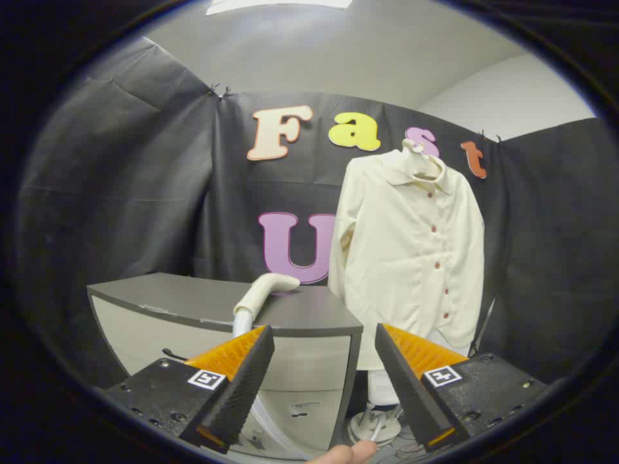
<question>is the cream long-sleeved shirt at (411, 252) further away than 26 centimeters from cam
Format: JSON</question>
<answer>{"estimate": true}</answer>
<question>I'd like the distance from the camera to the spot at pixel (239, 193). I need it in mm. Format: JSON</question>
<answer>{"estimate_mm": 738}</answer>
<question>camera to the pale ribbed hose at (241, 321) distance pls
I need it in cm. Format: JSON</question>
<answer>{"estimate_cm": 22.1}</answer>
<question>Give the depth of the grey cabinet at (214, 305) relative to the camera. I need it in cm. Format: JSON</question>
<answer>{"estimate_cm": 29.9}</answer>
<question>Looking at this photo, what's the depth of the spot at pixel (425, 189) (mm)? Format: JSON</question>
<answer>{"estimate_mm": 445}</answer>
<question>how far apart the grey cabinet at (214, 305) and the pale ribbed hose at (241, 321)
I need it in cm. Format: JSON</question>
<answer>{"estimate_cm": 10.7}</answer>
